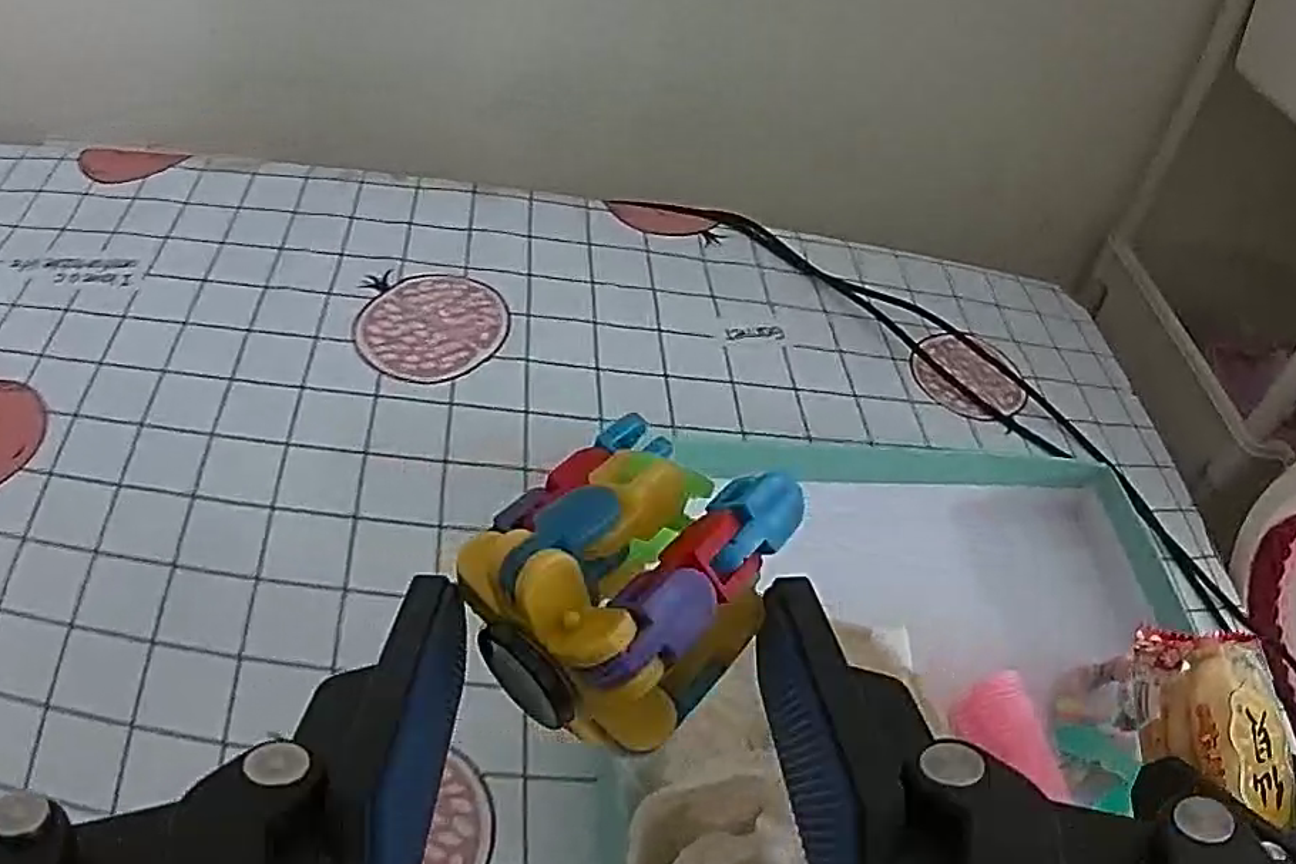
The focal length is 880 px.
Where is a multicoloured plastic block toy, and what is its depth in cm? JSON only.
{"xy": [610, 604], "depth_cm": 10.2}
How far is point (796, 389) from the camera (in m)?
0.380
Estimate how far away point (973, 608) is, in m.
0.301
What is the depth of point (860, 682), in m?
0.089
